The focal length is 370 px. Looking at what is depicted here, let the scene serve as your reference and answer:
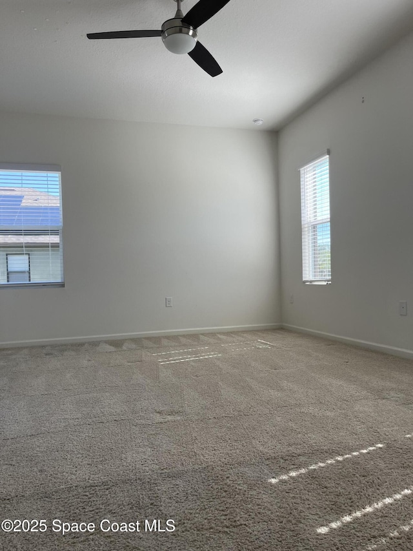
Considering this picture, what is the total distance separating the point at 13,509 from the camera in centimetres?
114

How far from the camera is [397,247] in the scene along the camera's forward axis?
3068mm

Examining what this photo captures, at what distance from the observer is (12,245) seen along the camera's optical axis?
415cm

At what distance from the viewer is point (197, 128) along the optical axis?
4.73 metres

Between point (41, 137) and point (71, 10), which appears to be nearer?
point (71, 10)

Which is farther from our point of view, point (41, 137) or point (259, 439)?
point (41, 137)

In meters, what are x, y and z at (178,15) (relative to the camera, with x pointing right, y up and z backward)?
(-0.18, 1.70, -2.44)

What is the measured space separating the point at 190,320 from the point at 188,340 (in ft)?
1.78

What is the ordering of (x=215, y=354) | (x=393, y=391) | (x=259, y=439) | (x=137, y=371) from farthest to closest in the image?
(x=215, y=354) > (x=137, y=371) > (x=393, y=391) > (x=259, y=439)

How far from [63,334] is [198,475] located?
3346 mm

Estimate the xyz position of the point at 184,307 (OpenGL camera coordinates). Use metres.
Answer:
(-0.27, -0.40, -4.65)

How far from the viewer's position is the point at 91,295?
434cm

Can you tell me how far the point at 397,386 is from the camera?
229 cm

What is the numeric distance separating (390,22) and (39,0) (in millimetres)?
2501

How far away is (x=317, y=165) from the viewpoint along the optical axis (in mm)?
4254

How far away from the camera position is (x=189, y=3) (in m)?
2.53

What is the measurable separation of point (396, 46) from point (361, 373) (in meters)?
2.64

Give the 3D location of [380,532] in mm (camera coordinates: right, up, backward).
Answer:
(471, -696, -1008)

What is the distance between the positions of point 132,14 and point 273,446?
9.55ft

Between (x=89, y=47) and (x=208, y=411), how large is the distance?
2.90 meters

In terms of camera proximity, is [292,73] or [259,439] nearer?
[259,439]

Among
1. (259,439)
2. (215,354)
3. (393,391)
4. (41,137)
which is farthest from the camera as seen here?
(41,137)

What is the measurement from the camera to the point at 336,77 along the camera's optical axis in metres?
3.59
